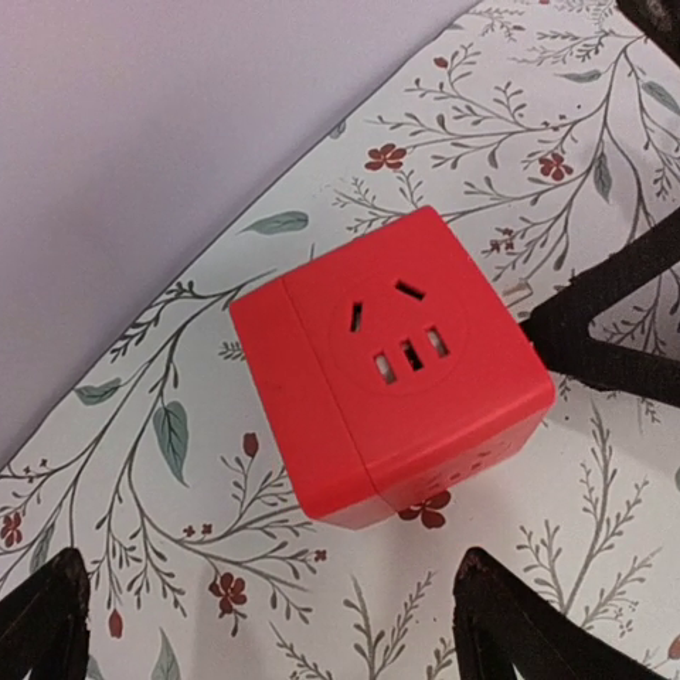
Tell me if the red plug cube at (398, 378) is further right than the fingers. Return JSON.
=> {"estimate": true}
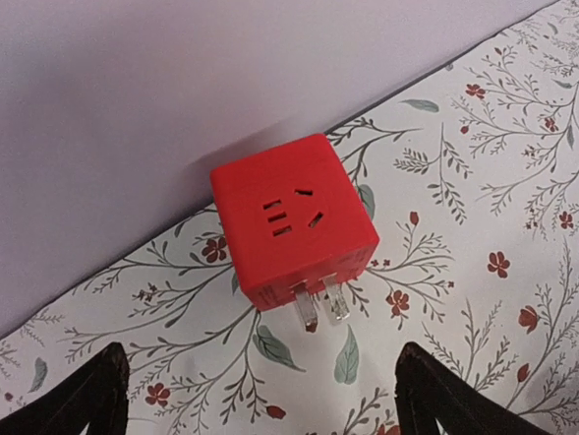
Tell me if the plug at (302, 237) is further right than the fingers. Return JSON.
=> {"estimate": true}
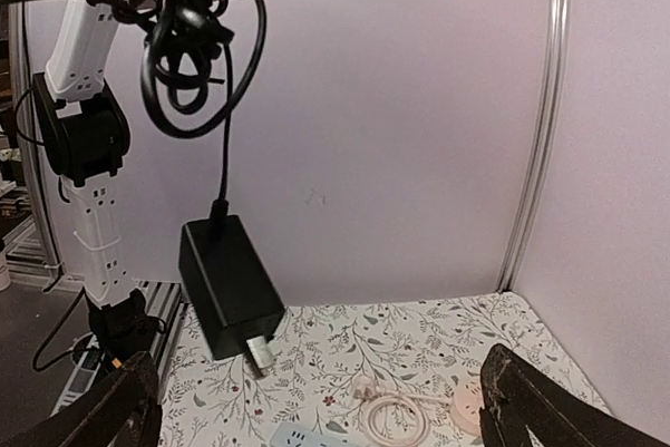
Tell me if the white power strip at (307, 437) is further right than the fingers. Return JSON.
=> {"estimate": false}
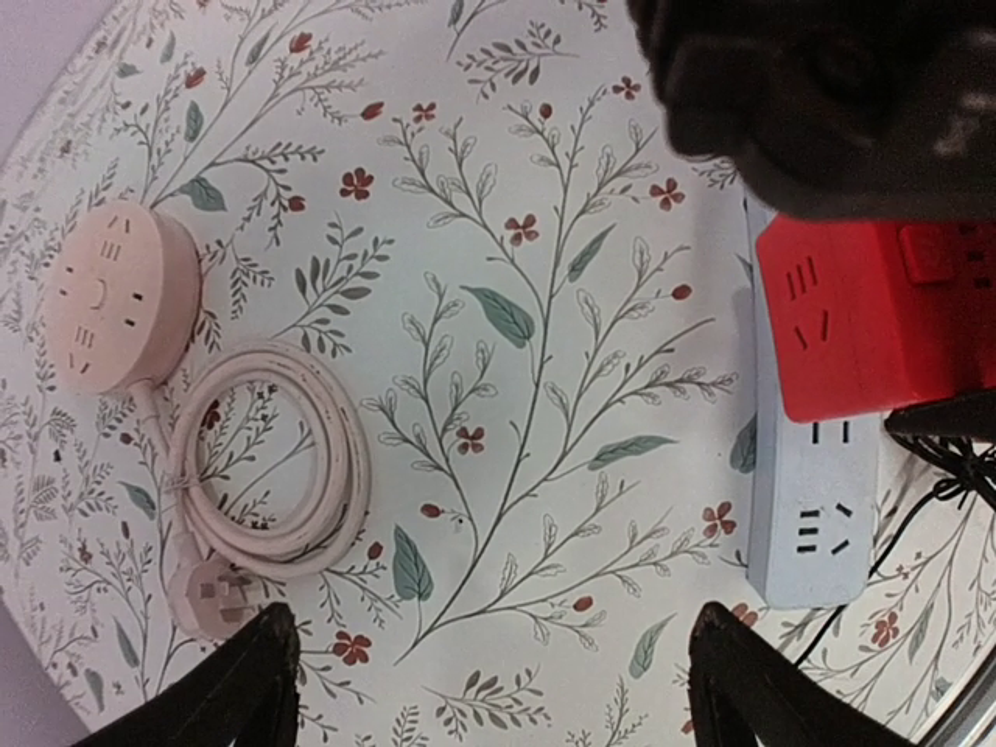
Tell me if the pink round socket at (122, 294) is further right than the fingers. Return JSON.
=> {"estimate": false}
